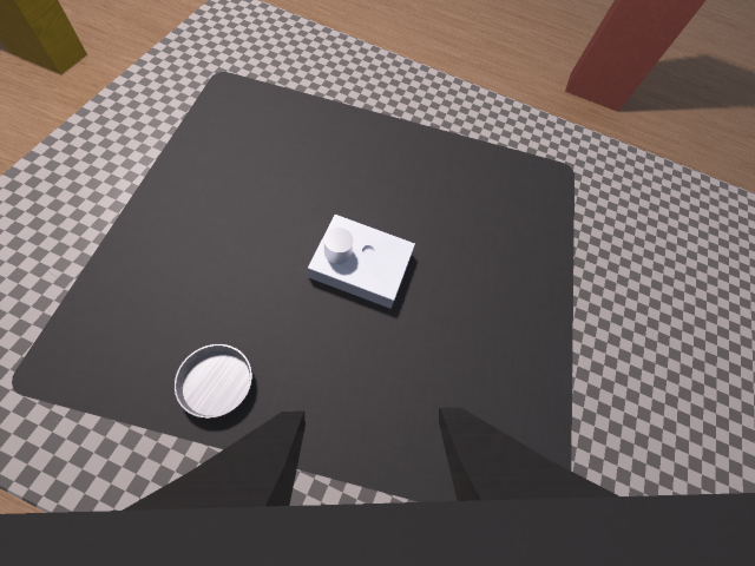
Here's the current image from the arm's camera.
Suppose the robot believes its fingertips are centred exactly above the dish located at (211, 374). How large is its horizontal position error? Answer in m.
0.116
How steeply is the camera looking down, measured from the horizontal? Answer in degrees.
63
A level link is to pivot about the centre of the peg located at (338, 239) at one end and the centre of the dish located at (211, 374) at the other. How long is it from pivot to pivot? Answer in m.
0.150
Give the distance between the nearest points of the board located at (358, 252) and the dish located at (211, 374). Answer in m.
0.091
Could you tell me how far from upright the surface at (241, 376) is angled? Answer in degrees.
90
